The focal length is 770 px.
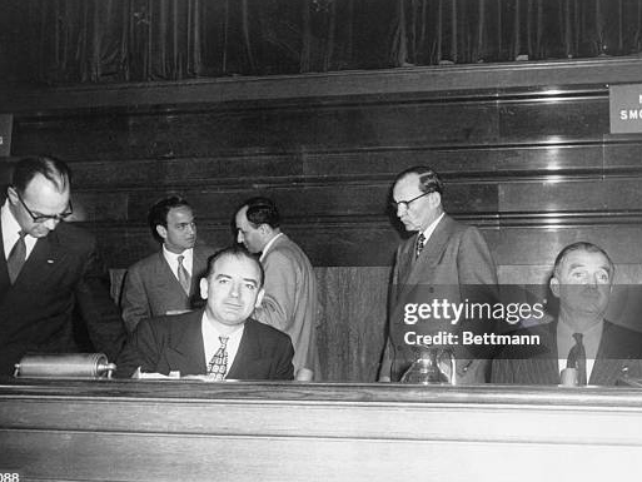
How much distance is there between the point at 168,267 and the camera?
4.24 metres

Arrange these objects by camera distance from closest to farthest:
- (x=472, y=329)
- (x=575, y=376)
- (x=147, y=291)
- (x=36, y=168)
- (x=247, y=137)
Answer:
1. (x=575, y=376)
2. (x=36, y=168)
3. (x=472, y=329)
4. (x=147, y=291)
5. (x=247, y=137)

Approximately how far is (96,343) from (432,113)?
9.28 ft

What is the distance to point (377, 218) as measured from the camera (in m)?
4.87

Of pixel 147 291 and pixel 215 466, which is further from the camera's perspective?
pixel 147 291

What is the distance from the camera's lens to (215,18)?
500 centimetres

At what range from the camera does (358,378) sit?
4.77 metres

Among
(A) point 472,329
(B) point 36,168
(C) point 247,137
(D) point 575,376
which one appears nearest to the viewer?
(D) point 575,376

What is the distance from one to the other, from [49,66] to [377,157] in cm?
229

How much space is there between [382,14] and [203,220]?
175 centimetres

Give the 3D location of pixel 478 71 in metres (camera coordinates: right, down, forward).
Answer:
(0.98, -1.05, 4.77)

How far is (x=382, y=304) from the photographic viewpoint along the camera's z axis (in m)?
4.77

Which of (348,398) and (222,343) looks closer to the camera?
(348,398)

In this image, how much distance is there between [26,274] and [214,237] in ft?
7.77

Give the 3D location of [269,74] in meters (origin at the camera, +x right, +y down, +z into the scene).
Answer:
(-0.33, -1.07, 4.96)

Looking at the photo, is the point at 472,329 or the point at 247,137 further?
the point at 247,137

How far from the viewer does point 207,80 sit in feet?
16.8

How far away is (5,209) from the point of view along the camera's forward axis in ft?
9.32

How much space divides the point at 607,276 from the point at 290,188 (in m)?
2.54

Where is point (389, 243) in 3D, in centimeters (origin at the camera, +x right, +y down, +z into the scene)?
(43, 2, 483)

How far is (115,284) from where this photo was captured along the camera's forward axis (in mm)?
5056

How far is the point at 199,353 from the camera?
246 centimetres

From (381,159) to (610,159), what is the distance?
1.37m
